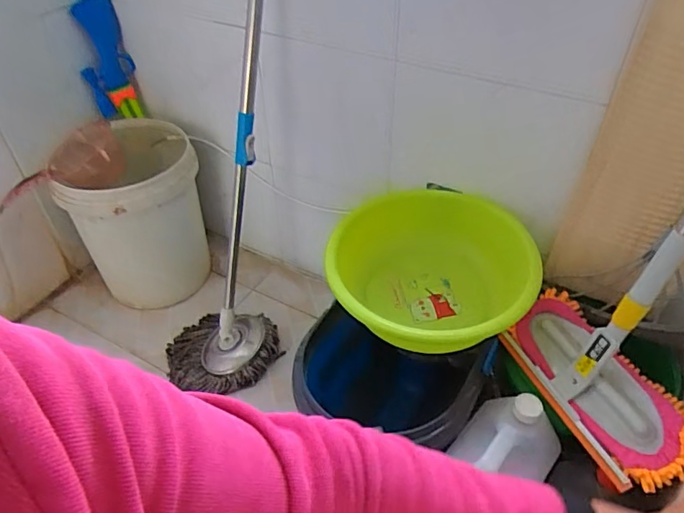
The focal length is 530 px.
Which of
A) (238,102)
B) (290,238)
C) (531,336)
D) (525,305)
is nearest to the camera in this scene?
(525,305)

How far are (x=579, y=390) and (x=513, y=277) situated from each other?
0.212 meters

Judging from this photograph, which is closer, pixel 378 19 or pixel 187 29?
pixel 378 19

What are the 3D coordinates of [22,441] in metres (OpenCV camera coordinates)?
(-0.105, 0.061, 0.173)

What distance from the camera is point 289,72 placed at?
1063 millimetres

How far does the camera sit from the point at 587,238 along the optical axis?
84.8 centimetres

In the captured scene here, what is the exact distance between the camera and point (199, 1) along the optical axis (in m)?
1.072

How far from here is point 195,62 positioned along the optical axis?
118.5 centimetres

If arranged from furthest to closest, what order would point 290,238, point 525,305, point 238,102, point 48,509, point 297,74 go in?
1. point 290,238
2. point 238,102
3. point 297,74
4. point 525,305
5. point 48,509

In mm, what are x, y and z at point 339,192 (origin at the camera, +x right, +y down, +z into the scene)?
(-6, -148, 1219)

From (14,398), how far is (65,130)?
119.8 centimetres

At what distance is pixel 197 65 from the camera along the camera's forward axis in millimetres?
1191

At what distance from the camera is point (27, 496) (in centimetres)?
17.2

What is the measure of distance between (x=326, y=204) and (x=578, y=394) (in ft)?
2.268

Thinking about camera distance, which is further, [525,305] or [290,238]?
[290,238]

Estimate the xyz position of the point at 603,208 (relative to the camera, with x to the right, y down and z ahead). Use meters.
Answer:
(0.405, -0.074, 0.814)

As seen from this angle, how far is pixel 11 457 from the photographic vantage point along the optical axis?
17.0cm

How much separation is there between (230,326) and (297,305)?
21.8 cm

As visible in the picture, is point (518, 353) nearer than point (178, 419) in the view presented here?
No

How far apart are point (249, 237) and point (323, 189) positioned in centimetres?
31.2

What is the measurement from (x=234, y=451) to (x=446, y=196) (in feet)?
2.409

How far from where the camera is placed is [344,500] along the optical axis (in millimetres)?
307

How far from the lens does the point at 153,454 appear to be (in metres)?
0.229
